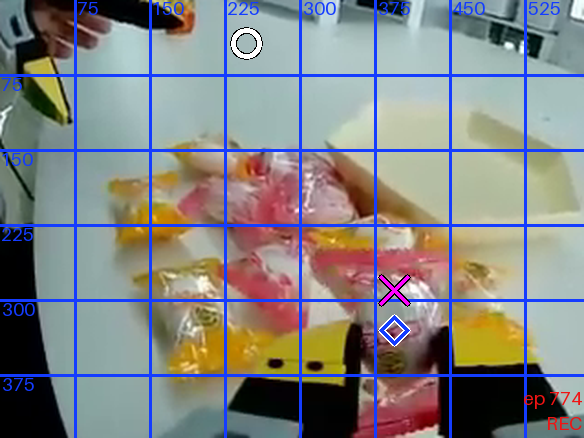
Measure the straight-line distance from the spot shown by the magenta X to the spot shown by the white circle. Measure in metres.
Approx. 0.664 metres.
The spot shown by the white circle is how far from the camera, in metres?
Approx. 0.670 metres.
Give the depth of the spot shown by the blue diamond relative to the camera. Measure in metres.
Approx. 0.110 metres.
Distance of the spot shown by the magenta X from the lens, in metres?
Approx. 0.117 metres.
